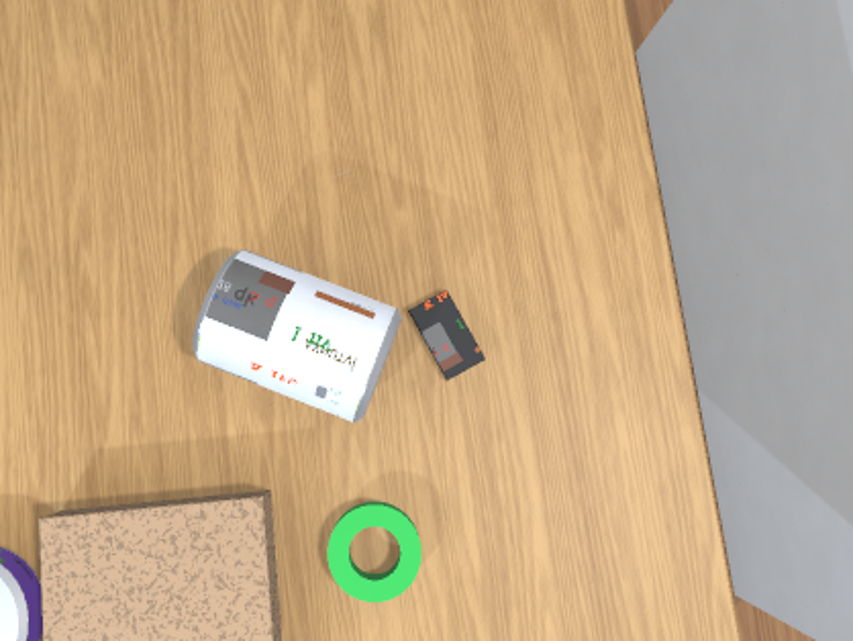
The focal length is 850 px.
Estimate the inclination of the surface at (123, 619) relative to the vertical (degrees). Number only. 90
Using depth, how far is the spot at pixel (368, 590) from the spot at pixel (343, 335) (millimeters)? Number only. 161
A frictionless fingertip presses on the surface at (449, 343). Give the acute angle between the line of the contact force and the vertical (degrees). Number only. 0
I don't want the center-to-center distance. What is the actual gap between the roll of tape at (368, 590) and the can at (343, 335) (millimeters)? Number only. 53
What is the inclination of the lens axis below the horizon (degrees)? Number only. 84
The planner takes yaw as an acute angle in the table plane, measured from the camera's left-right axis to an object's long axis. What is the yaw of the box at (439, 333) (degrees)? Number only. 61
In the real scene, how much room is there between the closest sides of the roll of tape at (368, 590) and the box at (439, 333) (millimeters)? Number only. 86
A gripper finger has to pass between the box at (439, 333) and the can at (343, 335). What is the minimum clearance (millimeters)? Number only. 13
